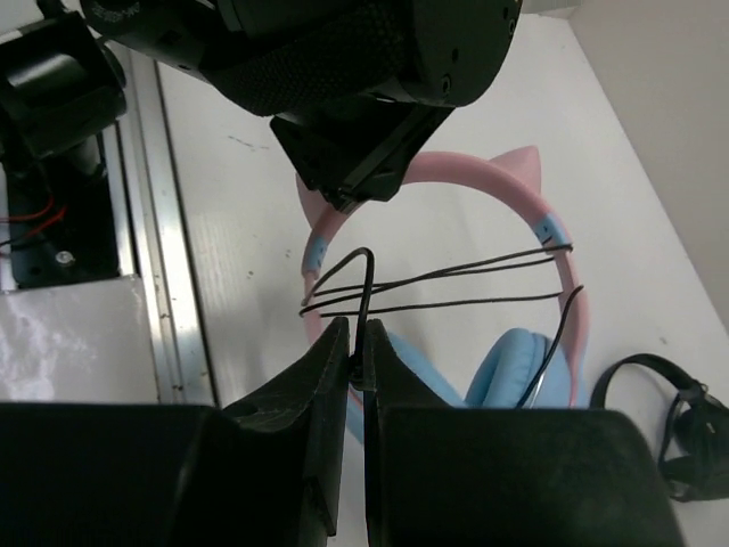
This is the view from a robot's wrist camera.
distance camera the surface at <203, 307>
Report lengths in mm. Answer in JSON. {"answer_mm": 374}
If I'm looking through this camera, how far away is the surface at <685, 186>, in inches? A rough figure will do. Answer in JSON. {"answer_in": 26}
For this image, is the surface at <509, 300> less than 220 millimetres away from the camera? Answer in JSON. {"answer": false}
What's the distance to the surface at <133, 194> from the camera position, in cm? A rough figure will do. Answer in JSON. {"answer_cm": 39}
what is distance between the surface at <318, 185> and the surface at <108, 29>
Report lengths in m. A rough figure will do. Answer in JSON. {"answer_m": 0.11}
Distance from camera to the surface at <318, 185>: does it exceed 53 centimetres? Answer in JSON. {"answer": false}
